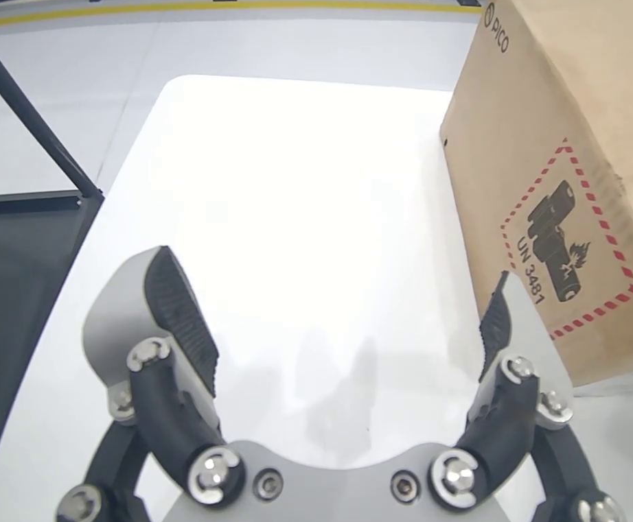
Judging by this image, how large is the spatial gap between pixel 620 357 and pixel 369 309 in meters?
0.169

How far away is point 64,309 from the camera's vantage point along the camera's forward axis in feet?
0.923

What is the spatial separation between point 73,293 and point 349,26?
194.9 centimetres

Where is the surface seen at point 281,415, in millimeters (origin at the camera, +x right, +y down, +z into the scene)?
(-25, 113, 241)

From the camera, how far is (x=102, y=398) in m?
0.248

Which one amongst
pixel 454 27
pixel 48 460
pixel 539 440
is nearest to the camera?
pixel 539 440

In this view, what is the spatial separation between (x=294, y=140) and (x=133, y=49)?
168.8 cm

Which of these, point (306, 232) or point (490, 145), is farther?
point (306, 232)

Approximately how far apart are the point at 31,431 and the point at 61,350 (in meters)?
0.059

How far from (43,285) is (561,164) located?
0.663 m

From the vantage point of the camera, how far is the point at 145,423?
70mm

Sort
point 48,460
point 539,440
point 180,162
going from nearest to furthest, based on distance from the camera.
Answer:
point 539,440, point 48,460, point 180,162

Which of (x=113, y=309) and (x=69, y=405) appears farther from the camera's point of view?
(x=69, y=405)

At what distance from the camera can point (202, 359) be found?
0.351 ft

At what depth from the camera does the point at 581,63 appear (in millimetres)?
170

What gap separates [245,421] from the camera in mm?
239

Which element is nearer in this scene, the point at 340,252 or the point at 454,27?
the point at 340,252

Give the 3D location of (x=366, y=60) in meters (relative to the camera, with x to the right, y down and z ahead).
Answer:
(0.239, -0.974, 1.546)

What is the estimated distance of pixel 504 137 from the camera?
0.232 meters

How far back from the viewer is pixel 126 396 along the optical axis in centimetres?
8.2

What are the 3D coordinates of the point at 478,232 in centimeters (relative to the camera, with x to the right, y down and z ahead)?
(14.0, -2.5, 27.5)

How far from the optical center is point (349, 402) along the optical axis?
0.798ft

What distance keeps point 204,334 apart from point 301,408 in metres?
0.156
